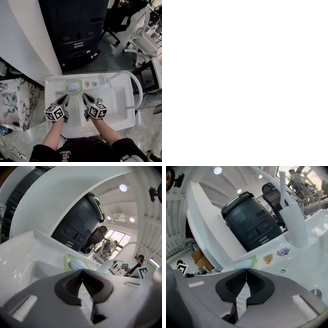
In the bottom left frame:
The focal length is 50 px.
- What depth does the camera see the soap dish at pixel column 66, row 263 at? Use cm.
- 14.2 centimeters
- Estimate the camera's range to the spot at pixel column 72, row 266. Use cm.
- 14.5 centimeters
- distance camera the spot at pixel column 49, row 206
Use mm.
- 127 millimeters
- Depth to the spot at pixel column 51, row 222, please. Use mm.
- 158 millimeters
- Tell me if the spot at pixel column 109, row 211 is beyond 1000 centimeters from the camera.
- no
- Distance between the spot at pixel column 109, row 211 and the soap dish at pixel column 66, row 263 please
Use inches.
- 277.2 inches
